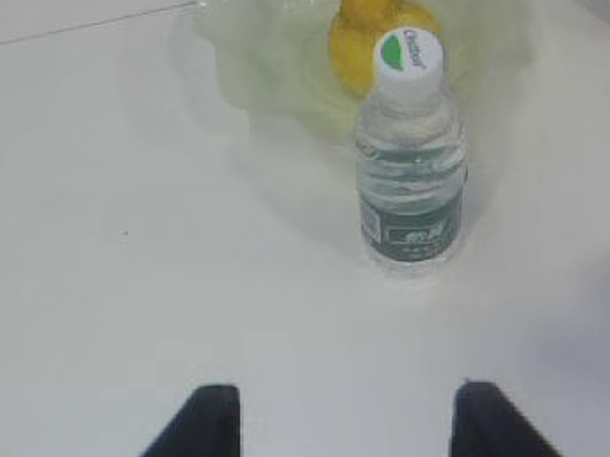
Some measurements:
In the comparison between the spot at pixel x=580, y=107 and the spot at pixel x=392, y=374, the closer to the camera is the spot at pixel x=392, y=374.
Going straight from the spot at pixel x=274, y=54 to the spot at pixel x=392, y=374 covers 0.249 m.
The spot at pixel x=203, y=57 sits 0.634 m from the camera.
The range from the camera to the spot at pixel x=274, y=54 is 0.616 m.
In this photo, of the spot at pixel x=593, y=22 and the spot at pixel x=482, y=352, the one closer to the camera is the spot at pixel x=482, y=352.
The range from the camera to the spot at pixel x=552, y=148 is 0.561 m.
